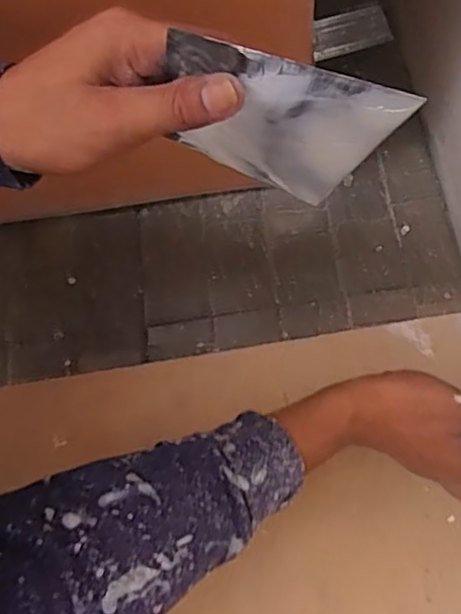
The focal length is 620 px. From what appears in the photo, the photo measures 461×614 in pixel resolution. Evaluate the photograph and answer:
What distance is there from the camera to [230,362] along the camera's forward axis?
0.553 m

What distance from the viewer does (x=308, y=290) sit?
0.561 metres

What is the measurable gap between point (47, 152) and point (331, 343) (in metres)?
0.335

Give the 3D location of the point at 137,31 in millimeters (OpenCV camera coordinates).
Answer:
(-38, -113, 245)

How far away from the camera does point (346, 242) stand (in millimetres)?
567

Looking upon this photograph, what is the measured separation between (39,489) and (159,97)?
244mm

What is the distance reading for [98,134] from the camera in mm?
259

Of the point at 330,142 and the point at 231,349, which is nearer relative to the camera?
the point at 330,142

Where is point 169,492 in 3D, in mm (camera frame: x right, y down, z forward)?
(-32, 100, 377)

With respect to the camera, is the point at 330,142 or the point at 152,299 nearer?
the point at 330,142

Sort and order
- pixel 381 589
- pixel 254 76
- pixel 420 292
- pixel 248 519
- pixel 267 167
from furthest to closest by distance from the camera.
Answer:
pixel 420 292 → pixel 381 589 → pixel 248 519 → pixel 267 167 → pixel 254 76

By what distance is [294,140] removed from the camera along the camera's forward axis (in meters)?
0.287

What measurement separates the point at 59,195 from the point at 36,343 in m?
0.133

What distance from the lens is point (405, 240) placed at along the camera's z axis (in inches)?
22.01

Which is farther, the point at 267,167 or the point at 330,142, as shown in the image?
the point at 267,167

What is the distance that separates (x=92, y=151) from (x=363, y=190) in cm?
36.5

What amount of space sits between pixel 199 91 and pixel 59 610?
0.258m

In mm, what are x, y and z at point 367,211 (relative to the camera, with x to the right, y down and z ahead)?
(130, -92, 570)

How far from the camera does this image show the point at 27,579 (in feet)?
1.129

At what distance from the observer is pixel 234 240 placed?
0.580 metres

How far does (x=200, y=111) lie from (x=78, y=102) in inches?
1.95

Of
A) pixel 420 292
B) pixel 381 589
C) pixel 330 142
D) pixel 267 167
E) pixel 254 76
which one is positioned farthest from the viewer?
pixel 420 292

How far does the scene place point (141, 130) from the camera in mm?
259
